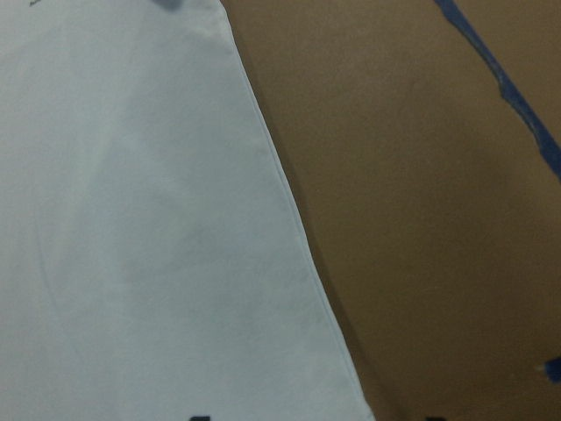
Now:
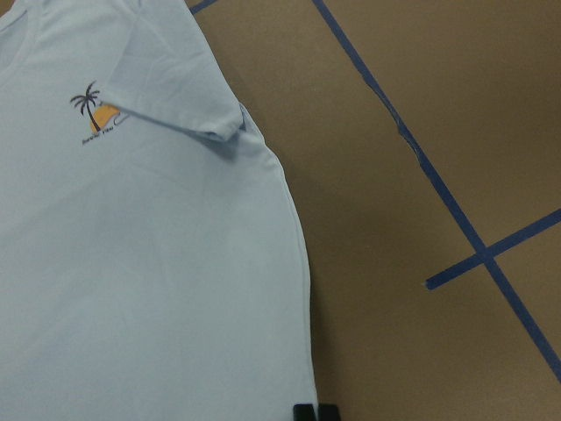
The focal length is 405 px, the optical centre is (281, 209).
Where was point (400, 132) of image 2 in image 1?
[503, 97]
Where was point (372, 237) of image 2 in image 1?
[444, 272]
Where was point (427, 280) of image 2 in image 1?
[547, 362]
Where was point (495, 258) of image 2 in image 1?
out of view
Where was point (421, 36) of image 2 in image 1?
out of view
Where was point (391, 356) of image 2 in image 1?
out of view
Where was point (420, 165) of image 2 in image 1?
[540, 151]
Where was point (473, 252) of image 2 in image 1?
out of view
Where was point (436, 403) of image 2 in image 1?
out of view
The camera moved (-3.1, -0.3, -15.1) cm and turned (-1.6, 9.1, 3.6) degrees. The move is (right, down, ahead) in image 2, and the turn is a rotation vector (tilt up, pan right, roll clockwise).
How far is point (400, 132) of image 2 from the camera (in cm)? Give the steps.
In image 1: (503, 97)
Lens distortion: small
Corrected for the turn = (503, 97) rotated by (1.6, -9.1, -3.6) degrees = (420, 82)
Parallax in y = 82 - 132 = -50 px
Pixels from centre = 82 - 209 = -127 px
Depth = (focal length * move down - pixels from centre * move ahead) / parallax = (405 * (-0.3) - (-127) * (-15.1)) / (-50) = (-121.5 - 1917.7) / (-50) = -2039.2 / (-50) = 40.8 cm
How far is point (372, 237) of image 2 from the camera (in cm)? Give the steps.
In image 1: (444, 272)
Lens distortion: small
Corrected for the turn = (444, 272) rotated by (1.6, -9.1, -3.6) degrees = (376, 250)
Parallax in y = 250 - 237 = 13 px
Pixels from centre = 250 - 209 = 41 px
Depth = (focal length * move down - pixels from centre * move ahead) / parallax = (405 * (-0.3) - 41 * (-15.1)) / 13 = (-121.5 - (-619.1)) / 13 = 497.6 / 13 = 38.3 cm
